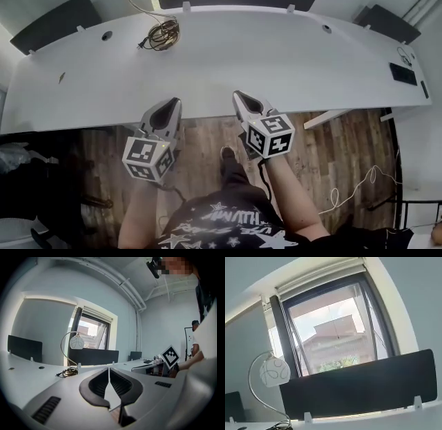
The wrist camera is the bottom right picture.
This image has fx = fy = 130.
Tell me how far into the scene the lamp near [274, 371] sits, measured from the camera. A rough figure will do. Spell it out. Forty-three centimetres.
Distance of pixel [275, 306] from the lens? A rough figure will do. Spell it out. One hundred five centimetres.
Let me know the depth of pixel [233, 336]. A rough figure will do. Spell it out. Ninety-three centimetres.
Camera distance of pixel [381, 410]? A rough figure will do. Spell it out. Fifty-eight centimetres.
What's the range from the camera to pixel [302, 296]? A rough figure will do. Spell it out. One hundred six centimetres.
